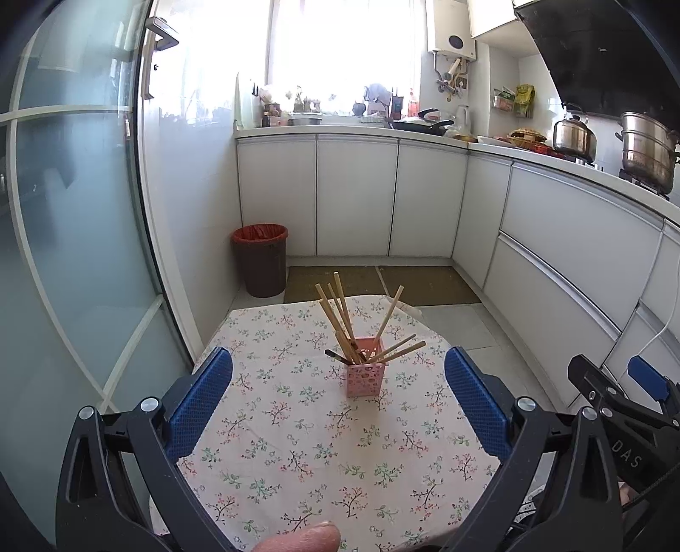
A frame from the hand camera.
[INFO] width across the dark bin (millimeters): 234
[INFO] closest between the dark bin and the wooden chopstick at (383, 353): wooden chopstick
